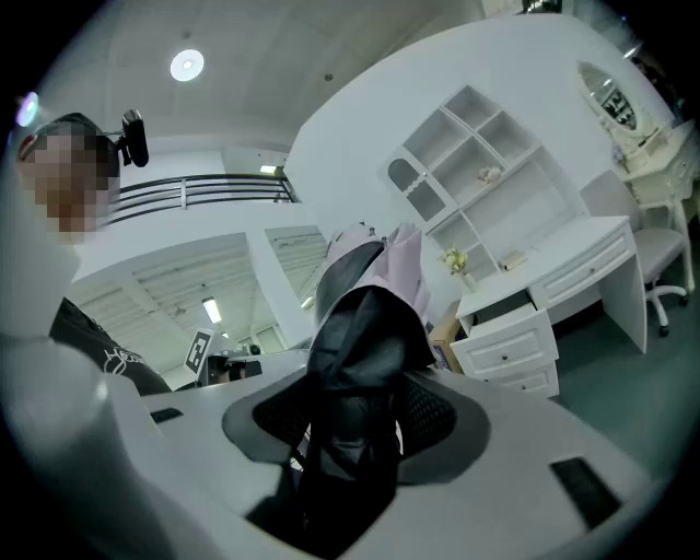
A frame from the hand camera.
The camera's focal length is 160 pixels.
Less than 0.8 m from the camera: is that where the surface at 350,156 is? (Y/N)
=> N
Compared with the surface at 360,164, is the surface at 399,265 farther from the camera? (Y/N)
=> N
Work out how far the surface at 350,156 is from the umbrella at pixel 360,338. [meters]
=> 2.19
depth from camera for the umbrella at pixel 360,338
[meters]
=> 0.09
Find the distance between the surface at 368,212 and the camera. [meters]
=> 1.77
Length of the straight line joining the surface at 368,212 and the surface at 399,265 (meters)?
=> 1.83
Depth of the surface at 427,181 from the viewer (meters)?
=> 1.05
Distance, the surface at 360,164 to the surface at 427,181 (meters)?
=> 0.94
